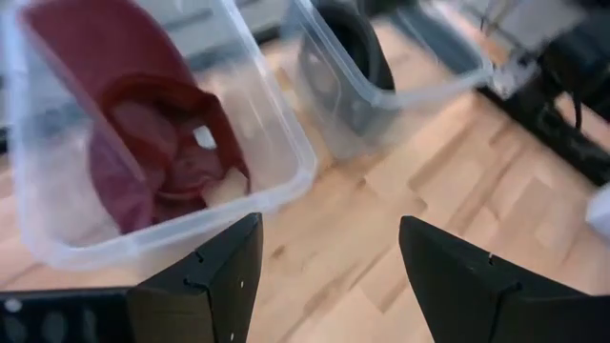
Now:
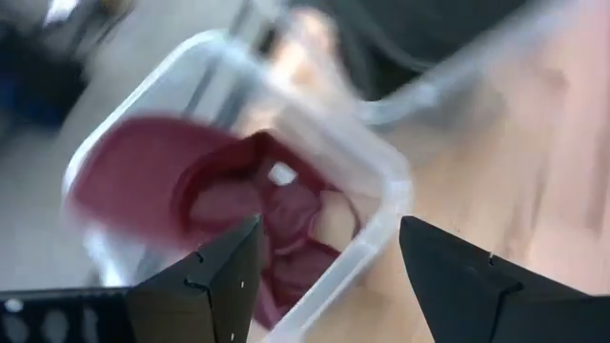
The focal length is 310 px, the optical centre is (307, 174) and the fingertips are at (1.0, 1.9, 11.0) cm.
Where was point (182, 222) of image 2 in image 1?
[102, 111]
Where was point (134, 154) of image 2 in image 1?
[97, 26]
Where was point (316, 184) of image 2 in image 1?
[232, 159]
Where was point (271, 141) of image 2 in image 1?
[215, 107]
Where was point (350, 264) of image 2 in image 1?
[213, 217]
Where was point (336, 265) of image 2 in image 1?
[201, 213]
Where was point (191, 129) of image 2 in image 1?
[163, 45]
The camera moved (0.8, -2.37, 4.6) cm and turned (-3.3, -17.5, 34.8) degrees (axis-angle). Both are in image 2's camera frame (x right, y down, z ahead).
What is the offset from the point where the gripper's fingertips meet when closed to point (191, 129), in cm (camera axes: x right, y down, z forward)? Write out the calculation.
Match in image 1: (163, 45)
Lens distortion: small
Without the rotation = (163, 45) rotated by (3.3, 17.5, -34.8) degrees = (214, 110)
Parallax in x = 214 - 191 = 23 px
Pixels from centre = 214 - 307 = -93 px
Depth = (focal length * move right - pixels from centre * move ahead) / parallax = (310 * 0.8 - (-93) * 4.6) / 23 = (248 - (-427.8)) / 23 = 675.8 / 23 = 29.4 cm
Right of the camera = (x - centre x) * depth / focal length = (191 - 307) * 29.4 / 310 = -11.0 cm
Down from the camera = (y - centre y) * depth / focal length = (129 - 174) * 29.4 / 310 = -4.3 cm
Offset = (right, down, depth) - fingertips = (-11.0, -4.3, 29.4) - (1.0, 1.9, 11.0) = (-12.0, -6.2, 18.4) cm
Between the fingers? no
